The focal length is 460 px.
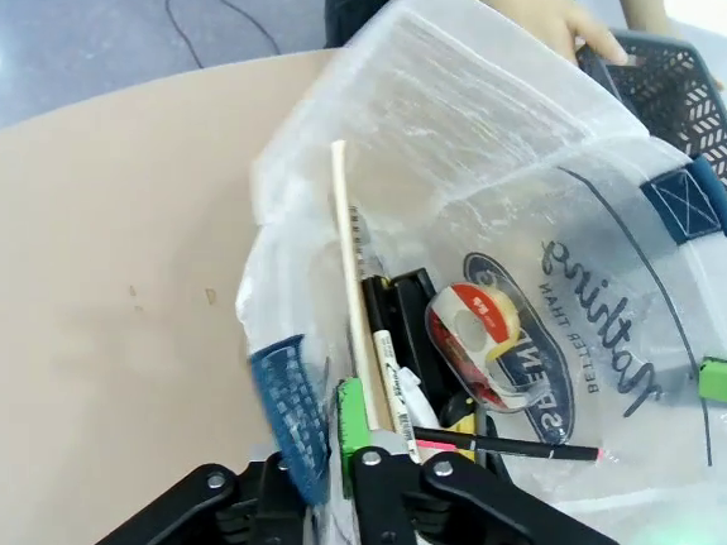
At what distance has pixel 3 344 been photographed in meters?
0.270

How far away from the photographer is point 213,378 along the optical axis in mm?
312

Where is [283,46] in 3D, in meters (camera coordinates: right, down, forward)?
(-0.257, -0.741, 1.356)

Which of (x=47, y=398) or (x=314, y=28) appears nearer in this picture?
(x=47, y=398)

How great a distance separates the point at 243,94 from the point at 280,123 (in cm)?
4.2

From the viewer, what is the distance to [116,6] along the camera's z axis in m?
1.238

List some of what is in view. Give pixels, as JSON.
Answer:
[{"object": "navy strap", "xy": [288, 407]}, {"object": "slim white pack", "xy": [347, 269]}]

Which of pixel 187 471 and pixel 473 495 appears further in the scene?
pixel 187 471

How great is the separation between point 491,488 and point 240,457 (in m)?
0.258

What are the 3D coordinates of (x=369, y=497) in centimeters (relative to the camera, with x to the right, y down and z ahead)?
(0.1, 4.9, 9.1)

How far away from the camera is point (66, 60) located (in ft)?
3.834

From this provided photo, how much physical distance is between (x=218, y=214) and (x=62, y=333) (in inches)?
5.91

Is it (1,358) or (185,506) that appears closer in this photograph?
(185,506)

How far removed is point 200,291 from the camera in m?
0.321

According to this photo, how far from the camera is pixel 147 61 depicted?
1235mm

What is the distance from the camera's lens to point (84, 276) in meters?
0.299

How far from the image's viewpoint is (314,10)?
55.70 inches

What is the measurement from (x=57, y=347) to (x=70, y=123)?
0.182 metres
